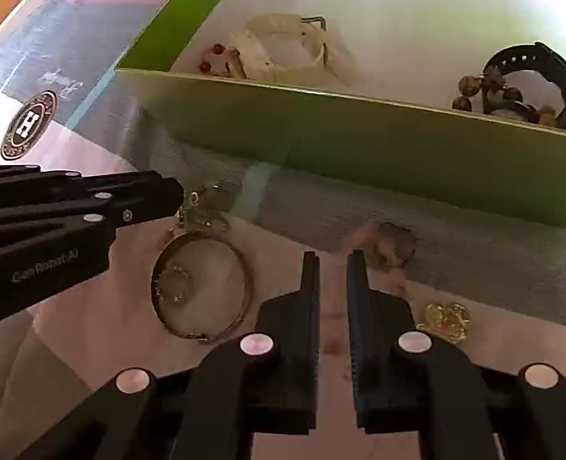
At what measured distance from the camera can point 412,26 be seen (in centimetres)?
23.6

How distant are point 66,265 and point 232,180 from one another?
5.17 inches

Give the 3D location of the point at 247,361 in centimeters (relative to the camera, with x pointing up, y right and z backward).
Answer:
(-2.6, -0.8, -8.0)

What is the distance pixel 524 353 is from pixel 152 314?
18.6 centimetres

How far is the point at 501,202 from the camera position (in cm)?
16.4

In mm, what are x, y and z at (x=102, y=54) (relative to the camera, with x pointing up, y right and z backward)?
(159, -179, -343)

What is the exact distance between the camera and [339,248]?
19.7 cm

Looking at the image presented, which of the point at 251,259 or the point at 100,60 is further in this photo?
the point at 100,60

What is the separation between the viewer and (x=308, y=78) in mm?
225

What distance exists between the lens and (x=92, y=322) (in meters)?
0.227

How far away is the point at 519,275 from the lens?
0.532ft

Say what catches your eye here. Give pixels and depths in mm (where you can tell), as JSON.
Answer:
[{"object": "green box", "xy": [409, 146], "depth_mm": 154}, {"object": "silver bangle", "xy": [201, 289]}, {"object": "gold trinket", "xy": [447, 317], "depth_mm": 164}, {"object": "pink bead bracelet", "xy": [390, 244]}]

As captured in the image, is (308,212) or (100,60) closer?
(308,212)

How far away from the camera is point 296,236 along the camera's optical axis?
0.207 meters

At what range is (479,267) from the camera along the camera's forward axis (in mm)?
171

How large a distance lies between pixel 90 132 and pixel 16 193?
0.152 metres

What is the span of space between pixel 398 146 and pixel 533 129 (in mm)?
57

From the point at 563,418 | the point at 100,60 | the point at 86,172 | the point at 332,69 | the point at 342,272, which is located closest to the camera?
the point at 563,418
